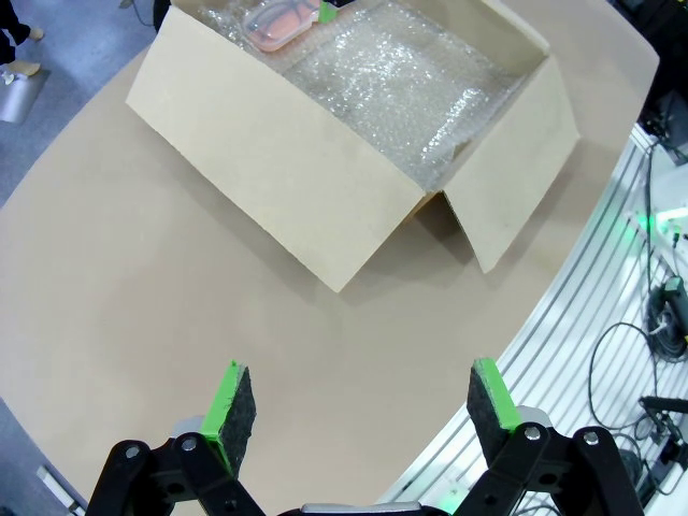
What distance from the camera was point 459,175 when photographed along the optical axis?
0.315 meters

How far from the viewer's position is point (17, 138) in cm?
119.7

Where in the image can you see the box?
(355, 119)

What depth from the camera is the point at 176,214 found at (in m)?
0.398

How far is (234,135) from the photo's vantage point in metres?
0.354

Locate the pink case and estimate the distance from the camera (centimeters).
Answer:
[282, 22], 41.2 centimeters

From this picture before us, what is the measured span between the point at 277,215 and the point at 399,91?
8.38 inches

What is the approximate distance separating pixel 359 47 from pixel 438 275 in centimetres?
29.4

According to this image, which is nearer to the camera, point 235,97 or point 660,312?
point 235,97

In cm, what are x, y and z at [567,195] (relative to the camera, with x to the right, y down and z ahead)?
(29.2, -9.0, 44.7)

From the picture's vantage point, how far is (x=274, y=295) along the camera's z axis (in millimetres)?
396

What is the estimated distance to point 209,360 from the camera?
0.380 meters

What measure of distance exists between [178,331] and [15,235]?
270mm

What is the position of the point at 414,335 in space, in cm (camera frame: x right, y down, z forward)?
(7.5, 7.6, 40.4)

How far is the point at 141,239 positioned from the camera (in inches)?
15.37

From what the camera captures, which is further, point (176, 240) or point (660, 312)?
point (660, 312)

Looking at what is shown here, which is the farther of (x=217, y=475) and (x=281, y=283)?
(x=281, y=283)

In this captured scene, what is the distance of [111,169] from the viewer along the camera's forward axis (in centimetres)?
39.7

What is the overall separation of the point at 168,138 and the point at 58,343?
0.271 metres
